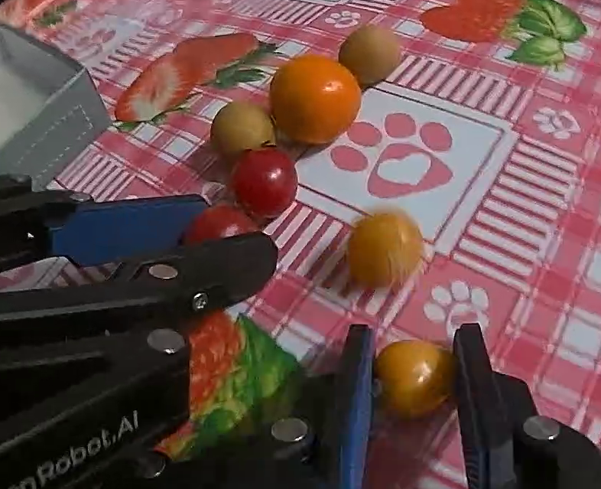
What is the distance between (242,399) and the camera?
133mm

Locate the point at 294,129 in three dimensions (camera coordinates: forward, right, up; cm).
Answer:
(17.1, -0.3, 4.2)

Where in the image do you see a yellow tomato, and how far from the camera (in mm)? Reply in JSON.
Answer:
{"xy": [414, 377], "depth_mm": 111}

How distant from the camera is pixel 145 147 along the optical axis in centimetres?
21.0

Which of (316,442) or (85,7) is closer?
(316,442)

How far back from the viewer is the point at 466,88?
187 mm

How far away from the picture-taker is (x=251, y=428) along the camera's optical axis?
12.7cm

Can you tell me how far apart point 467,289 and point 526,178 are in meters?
0.052

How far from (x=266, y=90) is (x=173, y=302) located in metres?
0.145

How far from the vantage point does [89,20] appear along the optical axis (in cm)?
33.0

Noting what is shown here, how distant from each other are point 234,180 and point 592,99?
15.5 centimetres

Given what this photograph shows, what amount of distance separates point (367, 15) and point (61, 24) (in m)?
0.280

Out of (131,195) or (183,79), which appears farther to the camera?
(183,79)

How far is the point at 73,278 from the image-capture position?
17.5cm

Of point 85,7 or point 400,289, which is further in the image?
point 85,7

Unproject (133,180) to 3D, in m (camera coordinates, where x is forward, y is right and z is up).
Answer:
(0.198, -0.075, 0.027)

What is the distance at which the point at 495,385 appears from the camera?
0.292ft

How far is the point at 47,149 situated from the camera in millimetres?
203
